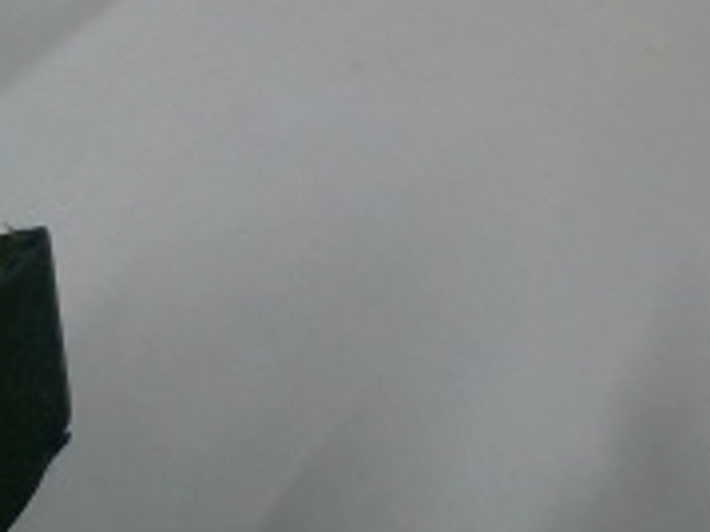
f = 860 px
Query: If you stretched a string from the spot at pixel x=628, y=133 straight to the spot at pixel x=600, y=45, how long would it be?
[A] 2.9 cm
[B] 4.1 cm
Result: A
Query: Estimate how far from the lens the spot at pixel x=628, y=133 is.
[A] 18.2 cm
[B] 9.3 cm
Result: A
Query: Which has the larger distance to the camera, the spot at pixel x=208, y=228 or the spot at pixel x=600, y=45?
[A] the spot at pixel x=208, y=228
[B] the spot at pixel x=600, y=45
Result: B
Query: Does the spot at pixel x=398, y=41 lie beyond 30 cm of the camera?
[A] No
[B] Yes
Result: A
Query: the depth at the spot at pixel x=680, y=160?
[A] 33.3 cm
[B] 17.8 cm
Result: B
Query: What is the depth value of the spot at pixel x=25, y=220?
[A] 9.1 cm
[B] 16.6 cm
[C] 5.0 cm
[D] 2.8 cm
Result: B
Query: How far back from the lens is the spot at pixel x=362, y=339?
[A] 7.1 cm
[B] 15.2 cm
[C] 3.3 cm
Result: B
